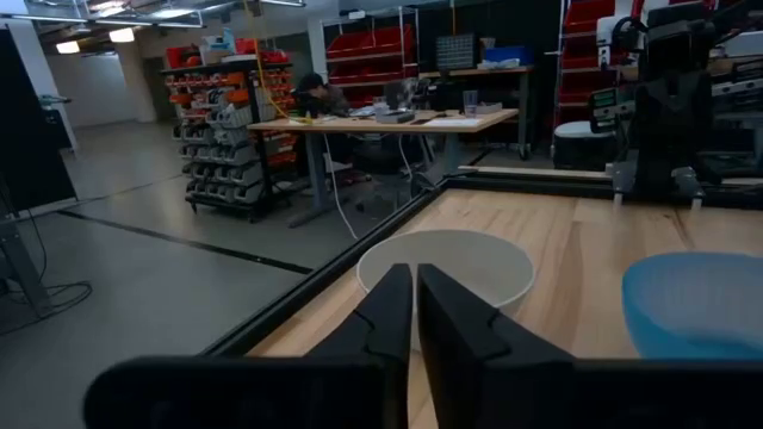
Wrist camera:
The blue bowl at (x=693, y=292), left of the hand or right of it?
Right.

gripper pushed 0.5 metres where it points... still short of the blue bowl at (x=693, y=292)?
No.

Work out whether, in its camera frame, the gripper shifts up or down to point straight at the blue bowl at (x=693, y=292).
Down.

